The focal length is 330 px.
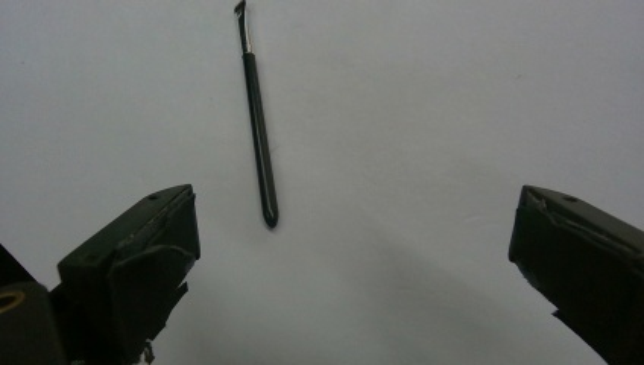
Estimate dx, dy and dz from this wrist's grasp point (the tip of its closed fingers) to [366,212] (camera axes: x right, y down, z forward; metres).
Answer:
(0.012, 0.005, 0.041)

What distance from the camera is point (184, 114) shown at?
18.4 cm

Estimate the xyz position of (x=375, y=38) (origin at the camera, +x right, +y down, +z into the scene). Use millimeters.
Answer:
(32, -84, 191)

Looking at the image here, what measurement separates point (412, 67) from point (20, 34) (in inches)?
10.30

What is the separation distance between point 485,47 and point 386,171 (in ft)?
0.31

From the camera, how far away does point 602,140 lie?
0.16 metres

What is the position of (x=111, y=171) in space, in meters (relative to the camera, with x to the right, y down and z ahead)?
(-0.112, -0.006, 0.175)

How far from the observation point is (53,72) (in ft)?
0.68

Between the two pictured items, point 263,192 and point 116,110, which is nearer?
point 263,192

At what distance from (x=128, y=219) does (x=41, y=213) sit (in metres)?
0.14

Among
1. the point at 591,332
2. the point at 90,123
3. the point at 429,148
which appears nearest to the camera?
the point at 591,332

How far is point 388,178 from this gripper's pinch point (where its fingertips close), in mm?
52

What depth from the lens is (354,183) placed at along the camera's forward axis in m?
0.16

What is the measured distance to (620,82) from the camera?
16.6 cm

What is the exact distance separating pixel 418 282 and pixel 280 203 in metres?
0.07

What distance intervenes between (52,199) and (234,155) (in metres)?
0.10

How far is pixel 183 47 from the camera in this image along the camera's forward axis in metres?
0.20

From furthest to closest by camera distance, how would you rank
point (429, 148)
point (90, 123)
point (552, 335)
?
point (90, 123) > point (429, 148) > point (552, 335)

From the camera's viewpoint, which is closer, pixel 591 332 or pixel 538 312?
pixel 591 332

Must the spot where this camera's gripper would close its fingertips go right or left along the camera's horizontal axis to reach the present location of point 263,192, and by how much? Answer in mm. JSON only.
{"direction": "left", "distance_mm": 37}

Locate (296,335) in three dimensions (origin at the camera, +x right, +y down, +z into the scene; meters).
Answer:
(-0.010, 0.063, 0.136)

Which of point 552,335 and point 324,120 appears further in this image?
point 324,120

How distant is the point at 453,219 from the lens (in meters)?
0.15

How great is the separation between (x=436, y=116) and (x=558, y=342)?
0.360 feet

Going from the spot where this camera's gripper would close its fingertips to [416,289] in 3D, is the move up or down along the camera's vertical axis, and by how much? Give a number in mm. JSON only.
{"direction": "down", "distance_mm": 37}

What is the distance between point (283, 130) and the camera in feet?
0.57

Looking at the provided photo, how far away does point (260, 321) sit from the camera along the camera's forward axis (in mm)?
140
